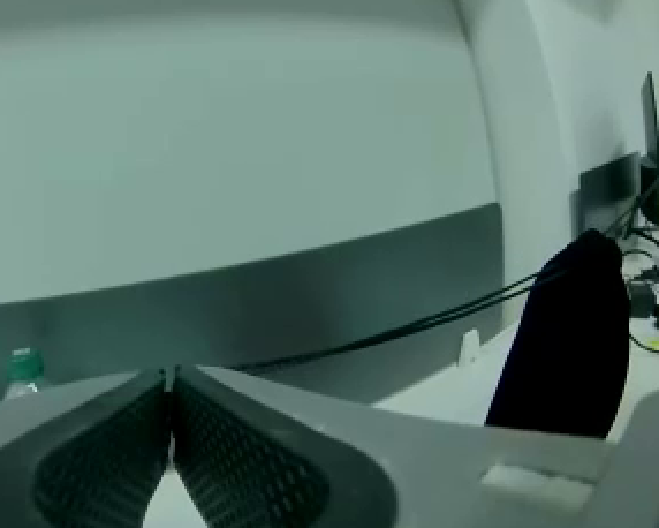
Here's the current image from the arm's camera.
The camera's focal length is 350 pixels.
lens-to-spot at pixel 266,164 distance	654 mm
deeper of the spot at pixel 243,61 and the spot at pixel 402,280	the spot at pixel 243,61
depth to the spot at pixel 337,224	763 mm
